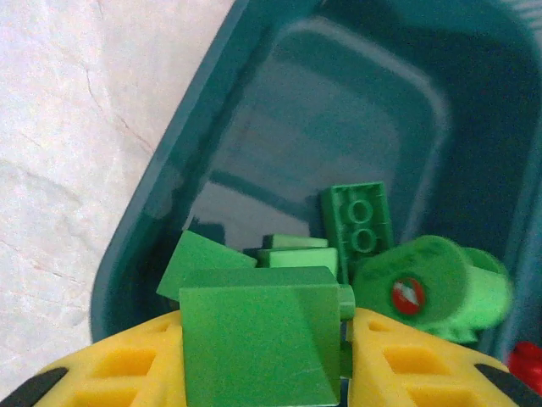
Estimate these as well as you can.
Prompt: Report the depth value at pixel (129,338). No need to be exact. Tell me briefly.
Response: Around 7 cm.

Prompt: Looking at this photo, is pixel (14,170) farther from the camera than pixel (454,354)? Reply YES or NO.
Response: YES

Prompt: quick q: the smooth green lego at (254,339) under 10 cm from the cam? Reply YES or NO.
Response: YES

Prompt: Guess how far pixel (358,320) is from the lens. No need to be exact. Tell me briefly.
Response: About 8 cm.

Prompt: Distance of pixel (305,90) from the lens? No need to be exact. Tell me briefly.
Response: Depth: 21 cm.

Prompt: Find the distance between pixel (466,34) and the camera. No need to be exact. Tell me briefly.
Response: About 19 cm from the camera.

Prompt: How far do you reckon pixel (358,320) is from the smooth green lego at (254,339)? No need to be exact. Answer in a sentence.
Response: I get 3 cm.

